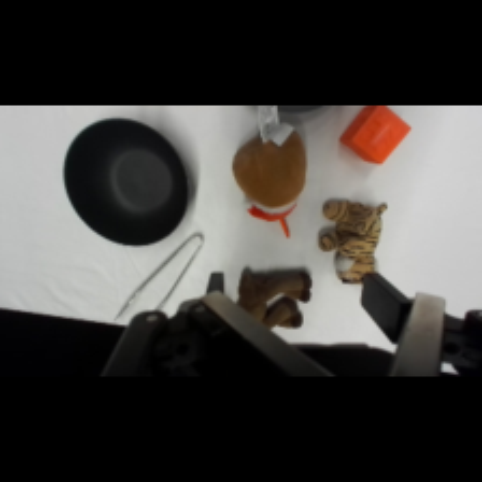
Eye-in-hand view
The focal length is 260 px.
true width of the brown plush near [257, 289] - 12.1 cm
